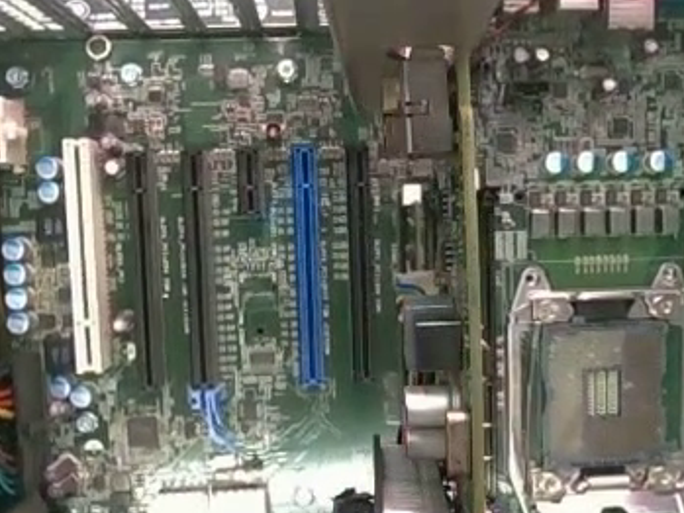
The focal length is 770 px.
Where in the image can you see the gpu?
(430, 345)

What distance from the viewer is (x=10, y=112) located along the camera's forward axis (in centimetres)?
28.1

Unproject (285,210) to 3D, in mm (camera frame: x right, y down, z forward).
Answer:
(-22, -18, 299)

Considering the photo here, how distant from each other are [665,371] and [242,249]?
17.6 centimetres

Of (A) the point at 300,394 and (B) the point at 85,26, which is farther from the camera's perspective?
(A) the point at 300,394

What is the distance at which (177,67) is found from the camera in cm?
29.7

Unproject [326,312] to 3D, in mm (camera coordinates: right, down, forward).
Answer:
(-6, 22, 300)

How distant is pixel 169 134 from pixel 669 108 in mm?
195

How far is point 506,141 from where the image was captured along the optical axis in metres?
0.30

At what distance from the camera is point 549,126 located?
11.80 inches

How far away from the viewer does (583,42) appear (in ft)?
0.98

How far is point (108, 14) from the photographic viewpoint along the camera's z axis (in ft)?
0.88

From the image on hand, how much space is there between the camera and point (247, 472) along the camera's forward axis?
0.993 ft

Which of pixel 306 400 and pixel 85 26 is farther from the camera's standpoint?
pixel 306 400

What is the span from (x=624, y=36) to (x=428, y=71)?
21.0cm

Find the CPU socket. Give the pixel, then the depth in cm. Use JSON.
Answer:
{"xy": [600, 382], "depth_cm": 30.3}

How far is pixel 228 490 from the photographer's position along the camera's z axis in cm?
30.1

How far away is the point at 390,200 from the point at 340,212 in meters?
0.02

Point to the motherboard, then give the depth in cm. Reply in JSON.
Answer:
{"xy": [245, 316], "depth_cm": 30.1}
